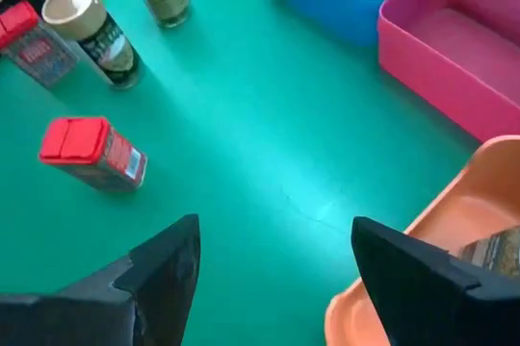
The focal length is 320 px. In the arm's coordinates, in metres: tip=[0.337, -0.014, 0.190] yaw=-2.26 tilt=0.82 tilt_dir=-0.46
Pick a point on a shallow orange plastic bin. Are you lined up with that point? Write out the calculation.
Shallow orange plastic bin: pixel (497, 197)
Spot straight below the gripper: (312, 284)
Offset right in the picture ≈ 0.161 m
Offset up in the picture ≈ 0.065 m
Picture right, in the arm's axes = (cos(yaw), sin(yaw)) = (cos(-2.26), sin(-2.26)) = (-0.636, -0.772)
Picture up, in the arm's axes = (-sin(yaw), cos(yaw)) = (0.772, -0.636)
Move = offset right · picture right + offset up · picture up = 0.161 · (-0.636, -0.772) + 0.065 · (0.772, -0.636) = (-0.052, -0.166) m
Target = tip + move = (0.337, -0.014) + (-0.052, -0.166) = (0.285, -0.180) m
Distance to move = √((-0.052)² + (-0.166)²) = 0.174 m
Lined up (within 0.02 m)? 0.174 ≥ 0.02, so no
